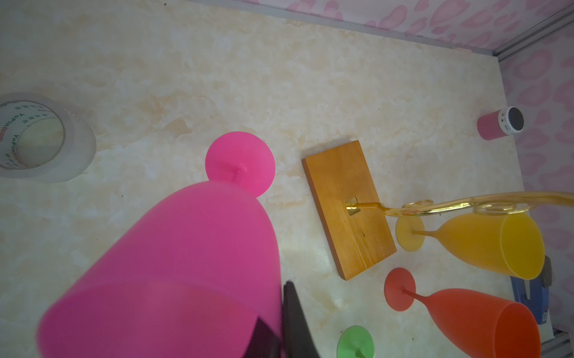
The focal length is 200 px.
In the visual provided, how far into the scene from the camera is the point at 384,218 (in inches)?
15.00

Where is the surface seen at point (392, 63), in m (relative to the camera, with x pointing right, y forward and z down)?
(0.264, 0.466, -0.251)

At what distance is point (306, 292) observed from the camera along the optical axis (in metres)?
0.343

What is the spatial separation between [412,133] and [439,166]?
0.325ft

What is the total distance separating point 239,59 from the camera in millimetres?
367

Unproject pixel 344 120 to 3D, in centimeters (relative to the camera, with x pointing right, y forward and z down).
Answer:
(13.2, 40.9, -11.3)

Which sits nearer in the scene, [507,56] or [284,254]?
[284,254]

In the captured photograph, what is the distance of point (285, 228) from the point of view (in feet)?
1.140

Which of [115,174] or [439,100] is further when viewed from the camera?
[439,100]

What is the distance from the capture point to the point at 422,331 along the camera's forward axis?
395 mm

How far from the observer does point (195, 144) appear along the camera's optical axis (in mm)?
327

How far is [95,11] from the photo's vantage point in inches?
12.37

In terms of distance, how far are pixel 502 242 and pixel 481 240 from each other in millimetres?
21

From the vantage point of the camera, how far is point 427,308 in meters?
0.322

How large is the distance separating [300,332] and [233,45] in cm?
42.0

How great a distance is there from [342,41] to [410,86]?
7.53 inches

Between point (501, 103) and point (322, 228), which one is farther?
point (501, 103)
